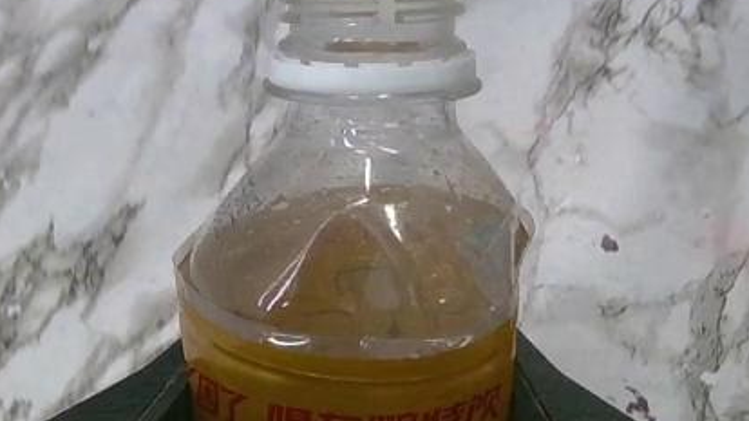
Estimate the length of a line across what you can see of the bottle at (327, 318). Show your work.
Physical size ≈ 4.7 cm
Edges: (181, 318), (514, 318)
Apparent size = 514 - 181 = 333 px
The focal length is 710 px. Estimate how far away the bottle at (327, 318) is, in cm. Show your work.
Distance from the camera = focal length · physical size / apparent size = 710 · 4.7 / 333 = 10.0 cm
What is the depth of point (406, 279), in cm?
9.2
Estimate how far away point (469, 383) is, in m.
0.094
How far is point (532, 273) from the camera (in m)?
0.348
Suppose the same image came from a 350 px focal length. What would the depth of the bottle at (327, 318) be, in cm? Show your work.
Distance from the camera = focal length · physical size / apparent size = 350 · 4.7 / 333 = 4.9 cm
